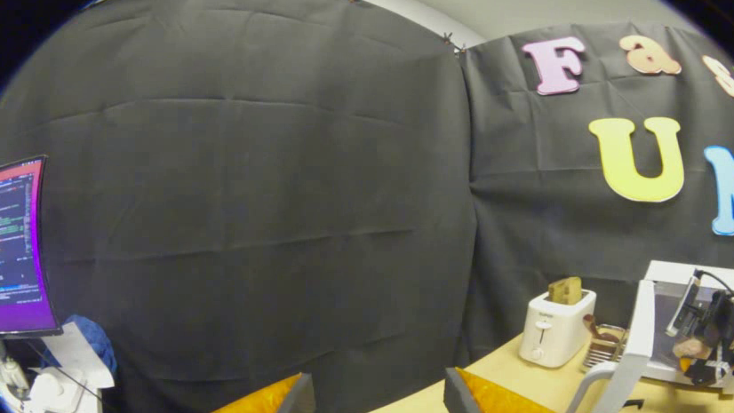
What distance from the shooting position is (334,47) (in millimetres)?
873

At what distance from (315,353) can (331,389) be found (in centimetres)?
16.0

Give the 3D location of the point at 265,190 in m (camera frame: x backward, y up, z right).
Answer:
(-0.703, 0.053, -0.262)

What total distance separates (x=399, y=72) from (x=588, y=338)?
119.8 cm

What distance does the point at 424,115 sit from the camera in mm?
1012

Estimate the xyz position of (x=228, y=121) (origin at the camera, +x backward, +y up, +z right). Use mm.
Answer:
(-678, 276, -371)

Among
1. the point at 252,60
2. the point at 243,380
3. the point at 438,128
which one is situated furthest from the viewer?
the point at 438,128

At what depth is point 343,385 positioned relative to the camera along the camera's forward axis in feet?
2.29

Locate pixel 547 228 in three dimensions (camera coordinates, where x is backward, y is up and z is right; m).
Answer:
(-0.844, -0.064, 0.629)

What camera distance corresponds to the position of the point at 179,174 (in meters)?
0.60

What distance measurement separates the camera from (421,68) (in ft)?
3.48

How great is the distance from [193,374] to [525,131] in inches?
56.29

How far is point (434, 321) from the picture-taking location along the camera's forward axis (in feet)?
2.92

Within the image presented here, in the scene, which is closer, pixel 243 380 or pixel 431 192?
pixel 243 380

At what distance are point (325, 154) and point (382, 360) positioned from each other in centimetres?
74.0

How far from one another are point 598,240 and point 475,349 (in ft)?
2.30

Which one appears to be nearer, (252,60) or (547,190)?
(252,60)

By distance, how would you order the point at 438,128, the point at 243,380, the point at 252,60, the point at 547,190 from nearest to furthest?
the point at 243,380 < the point at 252,60 < the point at 547,190 < the point at 438,128

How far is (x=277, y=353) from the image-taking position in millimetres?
635

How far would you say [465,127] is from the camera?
3.649ft

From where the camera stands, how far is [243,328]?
2.004 feet

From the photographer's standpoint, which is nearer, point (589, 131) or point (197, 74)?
point (197, 74)

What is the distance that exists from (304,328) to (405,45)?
1.28 meters
